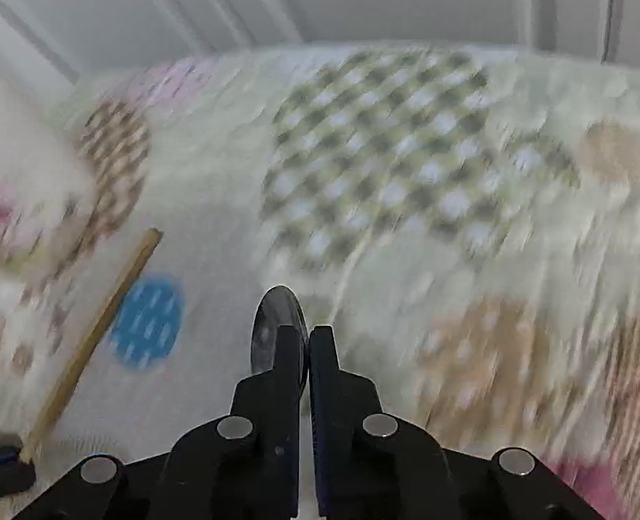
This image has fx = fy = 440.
<question>Give me the range from the camera to pixel (x=342, y=173). Use m.</question>
<answer>approx. 0.170 m</answer>
<question>Compute the depth of pixel (x=617, y=98) in camera coordinates. Use m.</question>
<answer>approx. 0.134 m</answer>
<question>How far from the camera would you say pixel (x=543, y=164) is? Use m.</question>
<answer>approx. 0.139 m</answer>
<question>How far is pixel (x=26, y=362) to pixel (x=130, y=230)? Use m.</question>
<answer>approx. 0.100 m</answer>
<question>Compare the depth of pixel (x=26, y=362) and pixel (x=320, y=27); which is closer to the camera?</question>
<answer>pixel (x=26, y=362)</answer>
<question>What's the depth to pixel (x=130, y=230)? Use m.</question>
<answer>approx. 0.204 m</answer>
